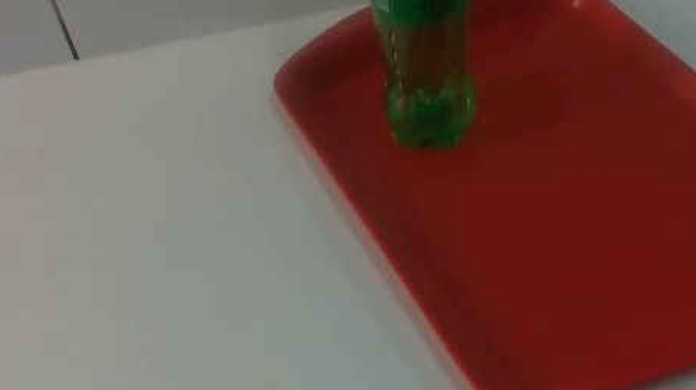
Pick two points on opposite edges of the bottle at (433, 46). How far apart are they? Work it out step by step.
Physical span ≈ 5.1 cm
Edge pixels: (382, 49), (465, 45)
Span in pixels = √((465 − 382)² + (49 − 45)²) = 83 px
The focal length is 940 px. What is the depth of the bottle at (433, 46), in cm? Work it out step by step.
Distance = focal length × physical span / span in pixels = 940 × 5.1 / 83 = 57.8 cm
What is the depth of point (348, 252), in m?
0.57
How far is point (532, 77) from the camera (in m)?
0.67
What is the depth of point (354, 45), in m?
0.68
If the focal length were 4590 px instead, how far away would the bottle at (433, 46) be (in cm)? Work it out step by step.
Distance = focal length × physical span / span in pixels = 4590 × 5.1 / 83 = 282.0 cm
